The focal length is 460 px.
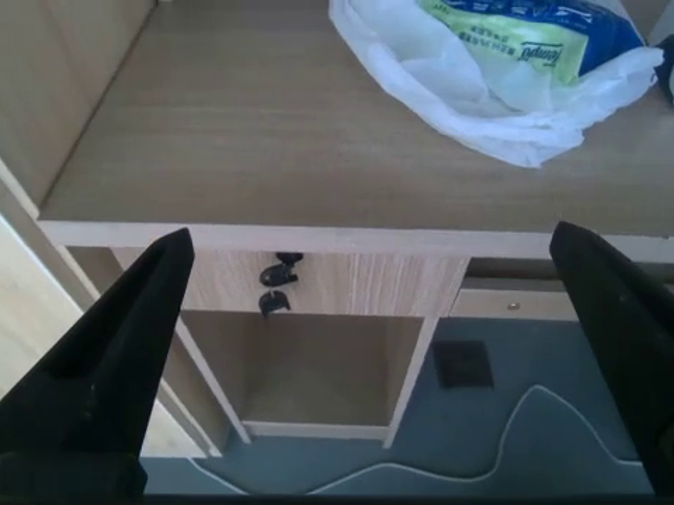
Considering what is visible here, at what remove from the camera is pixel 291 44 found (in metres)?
0.464

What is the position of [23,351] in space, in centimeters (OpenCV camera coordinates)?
(-32.6, 10.3, 46.9)

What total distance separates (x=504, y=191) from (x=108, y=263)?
34.4 cm

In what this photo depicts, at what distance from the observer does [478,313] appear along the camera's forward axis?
44.4cm

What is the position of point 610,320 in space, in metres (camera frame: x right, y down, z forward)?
(0.061, 0.015, 0.102)

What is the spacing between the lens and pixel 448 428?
0.924 meters

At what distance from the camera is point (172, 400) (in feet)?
2.032

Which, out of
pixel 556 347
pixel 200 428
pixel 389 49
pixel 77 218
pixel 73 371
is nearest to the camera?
pixel 73 371

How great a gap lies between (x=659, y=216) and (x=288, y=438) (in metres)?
0.766

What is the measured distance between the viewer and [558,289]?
1.349 feet

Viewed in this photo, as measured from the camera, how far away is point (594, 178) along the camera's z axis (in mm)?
357

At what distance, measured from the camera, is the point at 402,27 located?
1.268ft

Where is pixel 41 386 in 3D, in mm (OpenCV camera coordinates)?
(-51, 23, 77)

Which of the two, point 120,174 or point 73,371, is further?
point 120,174

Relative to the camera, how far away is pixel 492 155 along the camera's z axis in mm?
350

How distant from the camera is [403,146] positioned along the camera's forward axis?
374 millimetres

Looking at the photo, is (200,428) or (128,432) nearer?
(128,432)

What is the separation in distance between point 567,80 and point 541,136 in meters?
0.057

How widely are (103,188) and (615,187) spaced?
15.20 inches

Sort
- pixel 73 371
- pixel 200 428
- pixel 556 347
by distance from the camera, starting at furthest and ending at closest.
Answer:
pixel 556 347 → pixel 200 428 → pixel 73 371

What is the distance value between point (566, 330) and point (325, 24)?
89.4 cm

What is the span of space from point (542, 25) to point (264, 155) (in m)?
0.247
